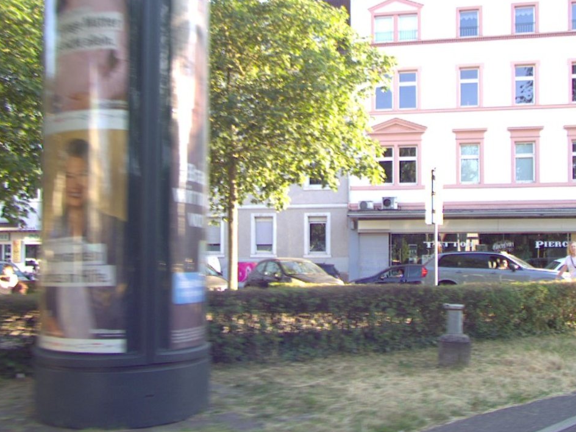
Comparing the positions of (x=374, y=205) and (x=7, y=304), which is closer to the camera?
(x=7, y=304)

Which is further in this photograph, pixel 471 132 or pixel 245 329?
pixel 471 132

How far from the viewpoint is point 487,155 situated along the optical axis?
31106 millimetres

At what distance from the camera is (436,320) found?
8820 mm

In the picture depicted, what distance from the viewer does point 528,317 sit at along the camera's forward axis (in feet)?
33.2

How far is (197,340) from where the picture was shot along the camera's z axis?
7295 mm

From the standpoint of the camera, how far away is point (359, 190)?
105 feet

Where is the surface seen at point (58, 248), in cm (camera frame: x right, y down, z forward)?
(-184, 26, 480)

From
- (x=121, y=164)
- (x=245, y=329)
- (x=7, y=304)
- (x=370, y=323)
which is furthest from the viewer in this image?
(x=370, y=323)

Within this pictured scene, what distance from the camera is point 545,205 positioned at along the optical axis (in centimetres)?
3044

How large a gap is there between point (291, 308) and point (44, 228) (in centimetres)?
365

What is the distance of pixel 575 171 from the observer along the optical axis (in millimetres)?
33571

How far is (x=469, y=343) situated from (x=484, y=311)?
954 mm

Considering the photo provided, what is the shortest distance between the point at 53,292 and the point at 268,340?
11.2 feet

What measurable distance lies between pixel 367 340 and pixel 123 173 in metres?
4.47

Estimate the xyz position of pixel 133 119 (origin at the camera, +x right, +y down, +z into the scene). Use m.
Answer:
(-1.22, -0.73, 4.78)

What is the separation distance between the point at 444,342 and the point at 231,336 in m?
2.57

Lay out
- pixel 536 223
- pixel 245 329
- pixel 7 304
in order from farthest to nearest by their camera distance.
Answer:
pixel 536 223
pixel 245 329
pixel 7 304

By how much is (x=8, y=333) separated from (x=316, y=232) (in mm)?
31883

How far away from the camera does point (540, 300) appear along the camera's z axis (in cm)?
1009

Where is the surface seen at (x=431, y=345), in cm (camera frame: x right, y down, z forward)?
(201, 176, 852)

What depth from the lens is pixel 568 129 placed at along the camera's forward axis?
30.6m

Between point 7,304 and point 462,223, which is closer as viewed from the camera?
point 7,304
